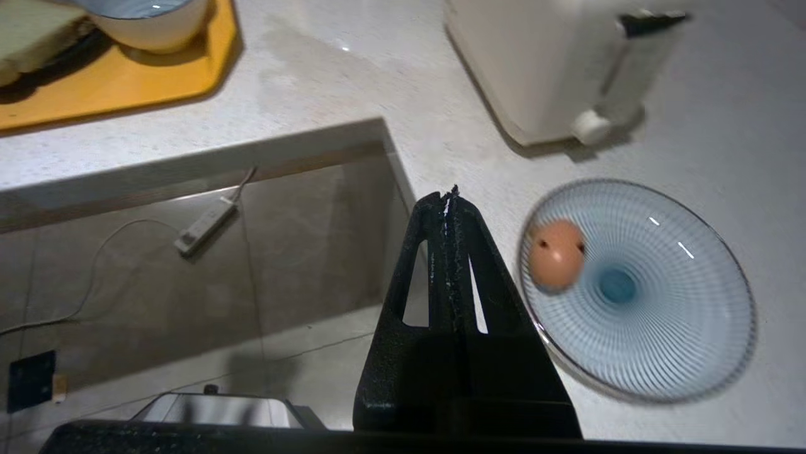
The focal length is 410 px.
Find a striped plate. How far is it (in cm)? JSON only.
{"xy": [668, 328], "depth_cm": 31.5}
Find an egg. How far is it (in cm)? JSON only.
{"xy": [555, 254], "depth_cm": 30.4}
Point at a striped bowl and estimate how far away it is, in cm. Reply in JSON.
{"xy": [153, 22], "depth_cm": 38.2}
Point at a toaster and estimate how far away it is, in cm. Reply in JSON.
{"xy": [548, 69], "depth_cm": 31.5}
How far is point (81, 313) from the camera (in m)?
1.120
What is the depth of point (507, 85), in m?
0.369
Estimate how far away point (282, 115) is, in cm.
41.2
